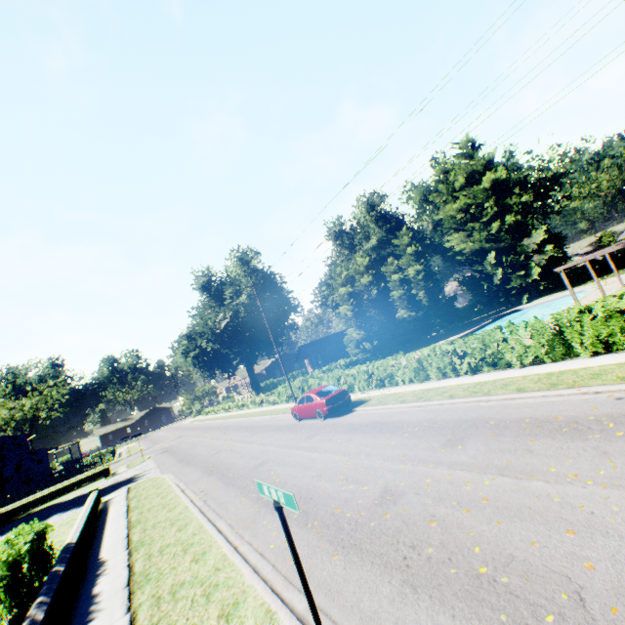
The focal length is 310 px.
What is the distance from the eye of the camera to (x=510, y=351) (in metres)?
12.9

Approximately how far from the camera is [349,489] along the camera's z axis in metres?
8.11

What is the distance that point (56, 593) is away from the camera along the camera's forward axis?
23.2ft

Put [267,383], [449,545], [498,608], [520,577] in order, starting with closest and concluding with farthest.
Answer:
[498,608] < [520,577] < [449,545] < [267,383]

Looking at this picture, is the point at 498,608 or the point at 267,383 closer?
the point at 498,608

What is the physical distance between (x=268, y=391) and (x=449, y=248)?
4901cm

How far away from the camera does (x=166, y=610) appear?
19.2 feet

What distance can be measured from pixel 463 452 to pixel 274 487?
21.2 feet

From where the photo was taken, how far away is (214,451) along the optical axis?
2078 cm

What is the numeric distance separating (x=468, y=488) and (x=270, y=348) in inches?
1565

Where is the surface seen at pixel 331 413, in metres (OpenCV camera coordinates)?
(1.03, 5.49, 16.98)

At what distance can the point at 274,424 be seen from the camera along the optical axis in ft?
73.6

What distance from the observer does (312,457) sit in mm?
11844

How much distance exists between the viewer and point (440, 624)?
12.4 feet

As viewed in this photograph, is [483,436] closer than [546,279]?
Yes

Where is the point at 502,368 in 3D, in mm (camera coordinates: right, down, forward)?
(8044, 2378, 13234)

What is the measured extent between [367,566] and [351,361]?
109 feet

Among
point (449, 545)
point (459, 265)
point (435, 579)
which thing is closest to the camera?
point (435, 579)

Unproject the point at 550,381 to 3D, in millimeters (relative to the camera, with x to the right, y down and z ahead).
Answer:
(7580, 2195, 9961)

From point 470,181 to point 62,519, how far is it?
54027 millimetres

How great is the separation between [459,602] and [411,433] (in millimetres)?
6619

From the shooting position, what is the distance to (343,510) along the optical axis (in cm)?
723

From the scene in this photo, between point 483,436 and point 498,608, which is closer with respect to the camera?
point 498,608
